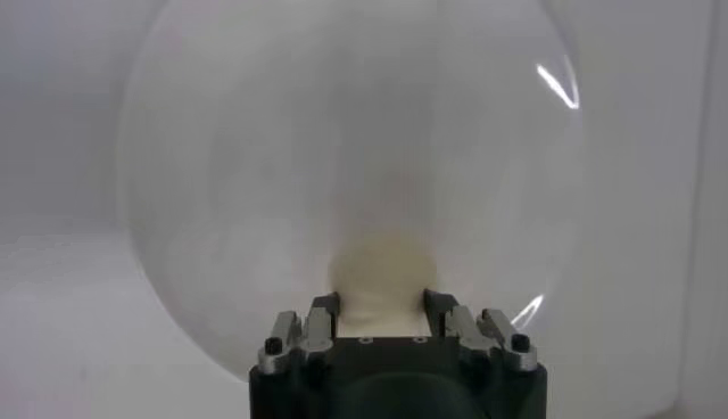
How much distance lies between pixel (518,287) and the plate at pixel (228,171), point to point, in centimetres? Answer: 23.6 centimetres.
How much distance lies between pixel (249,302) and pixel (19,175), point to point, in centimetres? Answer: 14.9 centimetres.
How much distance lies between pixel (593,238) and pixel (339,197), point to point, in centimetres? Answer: 22.4 centimetres.
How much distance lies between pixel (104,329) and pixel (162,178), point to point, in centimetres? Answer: 10.3 centimetres.
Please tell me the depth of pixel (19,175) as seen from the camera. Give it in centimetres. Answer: 21.1 centimetres.
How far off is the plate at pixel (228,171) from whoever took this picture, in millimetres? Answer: 235 millimetres.
